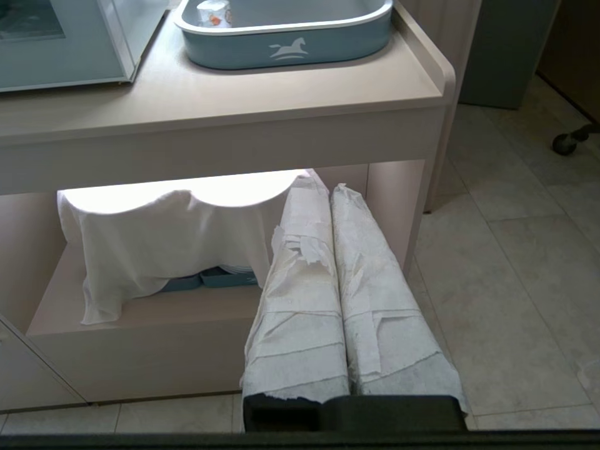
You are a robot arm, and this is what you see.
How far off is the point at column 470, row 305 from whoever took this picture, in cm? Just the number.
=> 132.5
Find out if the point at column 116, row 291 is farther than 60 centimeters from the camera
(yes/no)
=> yes
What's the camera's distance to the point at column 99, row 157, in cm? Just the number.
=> 55.3
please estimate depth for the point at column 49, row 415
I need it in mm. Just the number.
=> 1130
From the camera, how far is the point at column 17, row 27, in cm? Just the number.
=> 51.9
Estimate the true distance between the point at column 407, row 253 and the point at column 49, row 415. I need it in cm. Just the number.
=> 109.5
